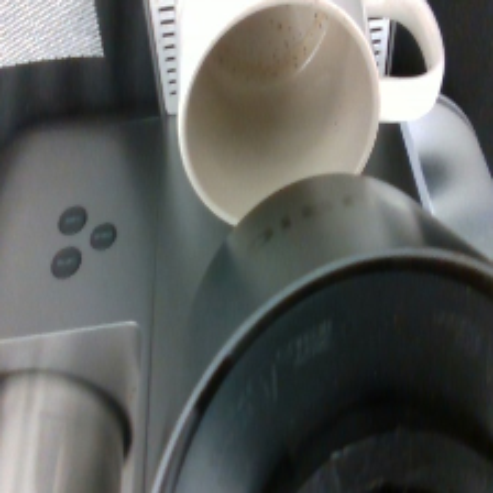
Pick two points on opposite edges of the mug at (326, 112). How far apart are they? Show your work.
Actual size ≈ 12.0 cm
Edges: (179, 112), (428, 112)
Size in the image = 428 - 179 = 249 px
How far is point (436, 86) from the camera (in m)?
0.263
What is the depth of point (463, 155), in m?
0.357
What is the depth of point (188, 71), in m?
0.238
